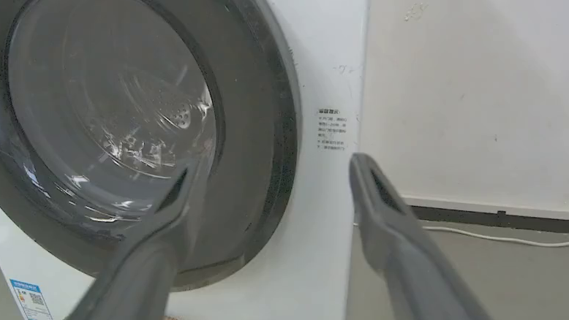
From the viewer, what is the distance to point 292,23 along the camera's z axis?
34.4cm

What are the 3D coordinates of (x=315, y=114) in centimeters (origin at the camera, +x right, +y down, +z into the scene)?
(3.3, -4.8, 37.8)

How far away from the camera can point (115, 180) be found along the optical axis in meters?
0.53

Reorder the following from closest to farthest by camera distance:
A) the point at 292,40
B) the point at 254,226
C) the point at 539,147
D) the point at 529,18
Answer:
the point at 292,40 < the point at 254,226 < the point at 529,18 < the point at 539,147

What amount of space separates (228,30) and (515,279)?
0.85 metres

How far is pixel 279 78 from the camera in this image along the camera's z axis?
32.4cm

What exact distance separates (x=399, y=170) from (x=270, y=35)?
73.9 centimetres

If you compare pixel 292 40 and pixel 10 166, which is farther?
pixel 10 166

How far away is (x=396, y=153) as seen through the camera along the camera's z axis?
3.110ft

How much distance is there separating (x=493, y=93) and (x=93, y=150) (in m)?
0.84

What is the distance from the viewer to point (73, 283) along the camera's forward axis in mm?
594

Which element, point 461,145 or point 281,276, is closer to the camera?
point 281,276

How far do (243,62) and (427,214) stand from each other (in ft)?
2.69

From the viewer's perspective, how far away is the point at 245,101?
353 millimetres

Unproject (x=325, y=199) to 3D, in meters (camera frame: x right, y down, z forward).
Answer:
(0.047, 0.045, 0.420)

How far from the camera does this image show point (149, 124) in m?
0.47

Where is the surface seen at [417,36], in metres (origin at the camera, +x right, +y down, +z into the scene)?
(0.305, -0.284, 0.820)

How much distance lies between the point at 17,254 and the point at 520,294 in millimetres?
986

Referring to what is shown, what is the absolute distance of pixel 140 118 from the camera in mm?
470

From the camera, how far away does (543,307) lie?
0.75 metres

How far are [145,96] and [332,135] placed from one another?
0.804ft

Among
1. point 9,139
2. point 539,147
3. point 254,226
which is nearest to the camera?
point 254,226

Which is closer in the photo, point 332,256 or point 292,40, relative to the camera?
point 292,40
